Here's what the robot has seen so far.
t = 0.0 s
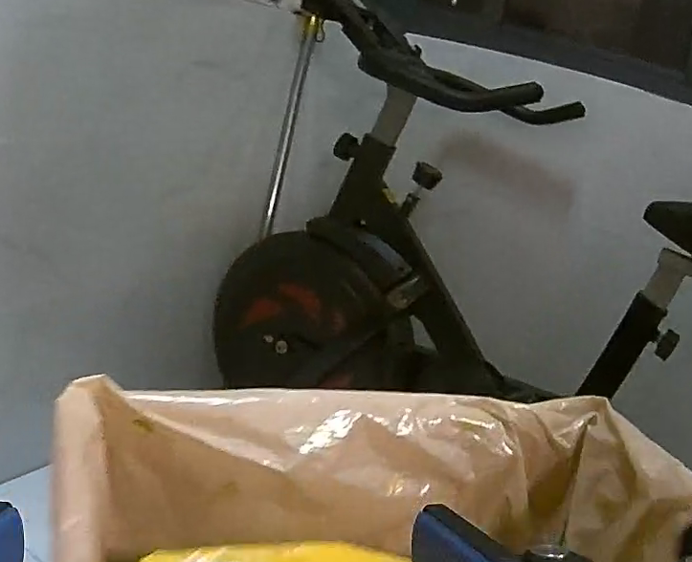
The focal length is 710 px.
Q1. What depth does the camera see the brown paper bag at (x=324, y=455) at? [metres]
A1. 0.33 m.

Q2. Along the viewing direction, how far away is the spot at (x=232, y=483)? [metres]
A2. 0.31 m.

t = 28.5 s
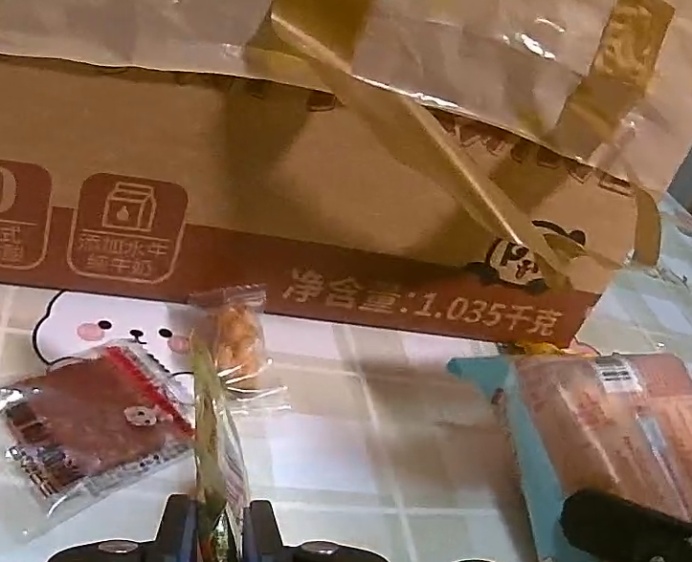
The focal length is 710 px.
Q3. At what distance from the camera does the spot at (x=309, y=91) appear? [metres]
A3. 0.21 m.

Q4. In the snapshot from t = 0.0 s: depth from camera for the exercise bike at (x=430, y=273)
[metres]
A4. 1.32 m.

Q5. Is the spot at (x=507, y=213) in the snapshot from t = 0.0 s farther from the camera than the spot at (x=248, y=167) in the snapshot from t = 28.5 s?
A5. Yep.

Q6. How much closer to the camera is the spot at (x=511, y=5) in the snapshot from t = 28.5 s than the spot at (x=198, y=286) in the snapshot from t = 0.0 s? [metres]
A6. 1.35 m.

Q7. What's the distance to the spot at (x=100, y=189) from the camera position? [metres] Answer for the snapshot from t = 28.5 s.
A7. 0.21 m.

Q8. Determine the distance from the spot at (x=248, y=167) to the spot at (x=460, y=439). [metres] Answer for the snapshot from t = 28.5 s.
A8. 0.12 m.

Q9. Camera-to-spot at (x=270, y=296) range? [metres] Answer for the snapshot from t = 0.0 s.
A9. 1.46 m.

